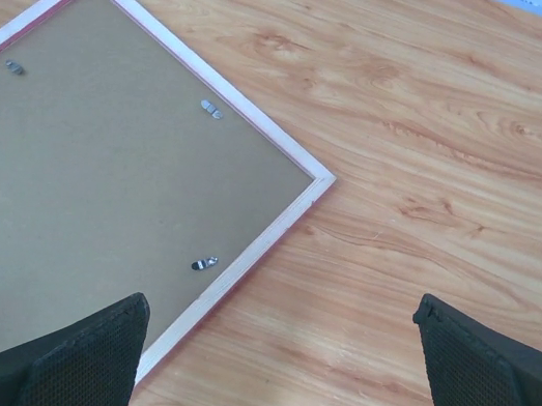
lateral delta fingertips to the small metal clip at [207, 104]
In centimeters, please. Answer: Left by 8.5 cm.
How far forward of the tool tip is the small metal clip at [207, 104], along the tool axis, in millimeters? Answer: 305 mm.
